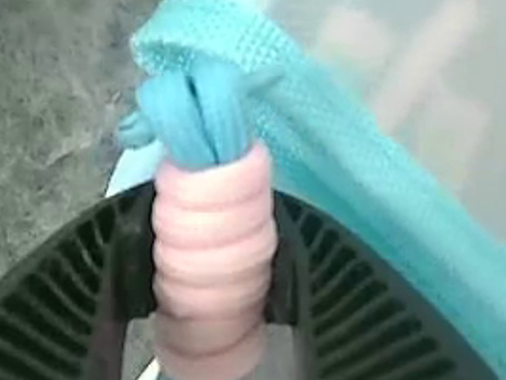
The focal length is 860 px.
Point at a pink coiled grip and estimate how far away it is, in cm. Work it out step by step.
Location: (214, 228)
Edges: (157, 266), (269, 264)
Span in the image = sqrt((269 - 157)**2 + (266 - 264)**2) = 112 px
True span ~ 1.6 cm
Distance = focal length * true span / span in the image = 860 * 1.6 / 112 = 12.3 cm
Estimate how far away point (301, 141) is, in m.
0.148
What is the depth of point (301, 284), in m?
0.113
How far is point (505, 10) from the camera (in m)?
0.227
